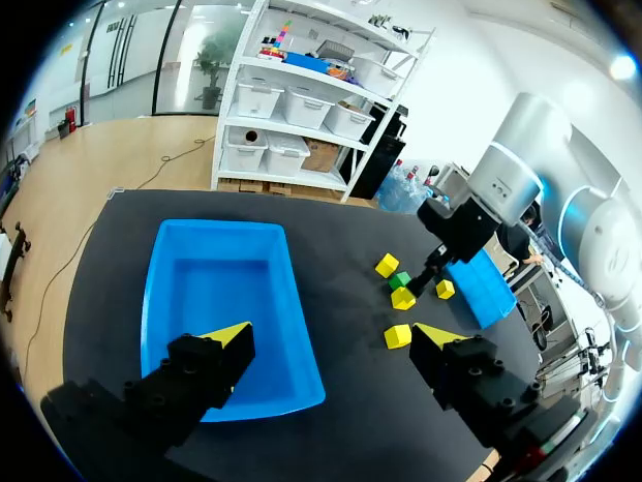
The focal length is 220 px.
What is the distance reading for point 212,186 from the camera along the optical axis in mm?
1453

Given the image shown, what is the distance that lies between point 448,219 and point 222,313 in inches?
13.01

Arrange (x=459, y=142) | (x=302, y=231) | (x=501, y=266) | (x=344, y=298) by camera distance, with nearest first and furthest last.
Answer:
(x=344, y=298) → (x=302, y=231) → (x=501, y=266) → (x=459, y=142)

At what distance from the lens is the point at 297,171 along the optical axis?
159.2 centimetres

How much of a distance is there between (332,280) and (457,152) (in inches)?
114.02

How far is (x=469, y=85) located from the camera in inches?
62.43

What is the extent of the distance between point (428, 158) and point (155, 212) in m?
2.734

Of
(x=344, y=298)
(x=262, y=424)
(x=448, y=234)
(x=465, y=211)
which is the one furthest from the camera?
(x=344, y=298)

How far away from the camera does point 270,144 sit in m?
1.385

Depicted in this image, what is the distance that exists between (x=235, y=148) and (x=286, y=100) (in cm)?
47.7

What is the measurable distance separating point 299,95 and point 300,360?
4.638ft

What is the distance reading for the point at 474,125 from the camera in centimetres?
200.8

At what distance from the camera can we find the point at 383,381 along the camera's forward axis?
25.8 centimetres

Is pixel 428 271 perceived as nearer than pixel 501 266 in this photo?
Yes

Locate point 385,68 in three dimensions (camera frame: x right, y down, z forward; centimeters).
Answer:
(41.4, -117.7, 108.9)

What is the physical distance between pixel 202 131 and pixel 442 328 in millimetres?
2690

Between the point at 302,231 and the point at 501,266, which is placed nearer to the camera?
the point at 302,231

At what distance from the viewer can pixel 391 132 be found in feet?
5.464

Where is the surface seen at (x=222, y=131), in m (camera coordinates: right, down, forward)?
(-0.645, -0.709, 1.187)

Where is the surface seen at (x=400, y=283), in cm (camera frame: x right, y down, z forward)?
(14.5, 7.8, 37.4)

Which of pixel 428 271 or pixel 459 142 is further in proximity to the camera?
pixel 459 142

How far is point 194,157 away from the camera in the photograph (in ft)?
5.360

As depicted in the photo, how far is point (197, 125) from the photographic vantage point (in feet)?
6.768
